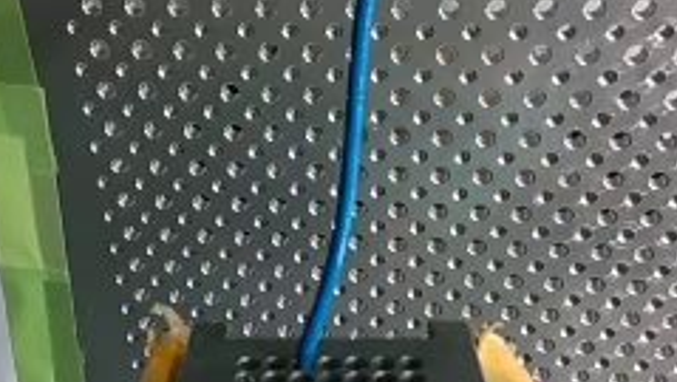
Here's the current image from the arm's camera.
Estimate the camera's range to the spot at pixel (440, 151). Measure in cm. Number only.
40.8
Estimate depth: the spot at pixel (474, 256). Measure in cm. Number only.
43.4
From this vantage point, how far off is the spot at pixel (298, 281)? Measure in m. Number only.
0.451
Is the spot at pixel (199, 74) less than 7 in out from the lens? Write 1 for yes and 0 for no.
0
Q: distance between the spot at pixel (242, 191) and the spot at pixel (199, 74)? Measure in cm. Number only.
6.3
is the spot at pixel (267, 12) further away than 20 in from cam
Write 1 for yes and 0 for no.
0
